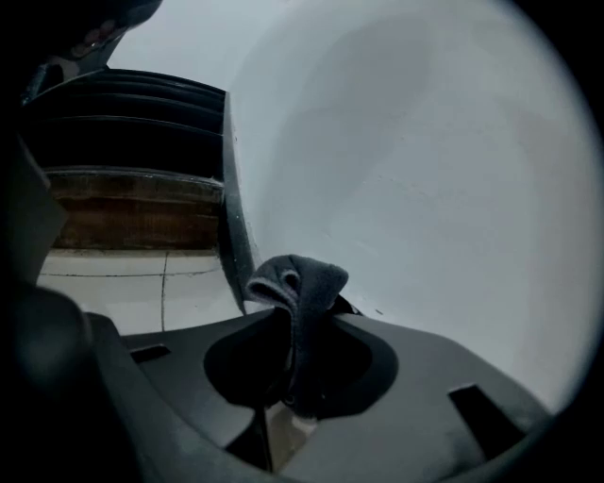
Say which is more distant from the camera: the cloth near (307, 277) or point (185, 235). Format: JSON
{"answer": "point (185, 235)"}
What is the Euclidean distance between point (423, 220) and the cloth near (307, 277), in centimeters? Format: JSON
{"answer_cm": 9.4}
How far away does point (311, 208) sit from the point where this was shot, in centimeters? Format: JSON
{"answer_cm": 15.3}
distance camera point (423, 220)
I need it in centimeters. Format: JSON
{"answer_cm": 8.2}
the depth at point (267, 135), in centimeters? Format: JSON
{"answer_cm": 23.2}
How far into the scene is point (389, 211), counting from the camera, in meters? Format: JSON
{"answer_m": 0.099}
